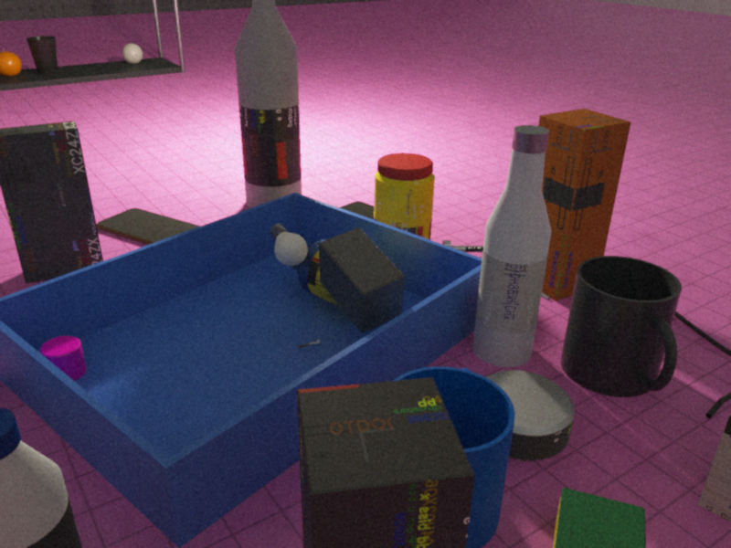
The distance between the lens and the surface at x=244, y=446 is 478 mm.
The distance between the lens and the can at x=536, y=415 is 538 mm.
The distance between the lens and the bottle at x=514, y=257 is 599 mm.
